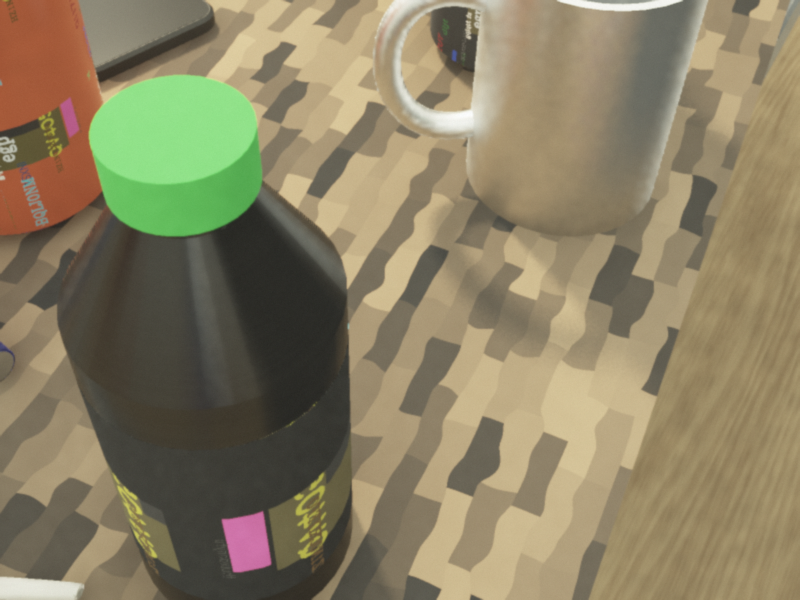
more distant of the bottle at [212, 351] / the mug at [557, 103] = the mug
distance from camera to the point at [688, 337] = 127.2 cm
direct distance the mug at [557, 103]–the bottle at [212, 351] = 17.8 cm
depth reading for the point at [73, 21] = 33.6 cm
farther item, the point at [429, 549] vs the point at [733, 192] = the point at [733, 192]
range delta the point at [88, 104] minus the point at [79, 271] = 14.7 cm
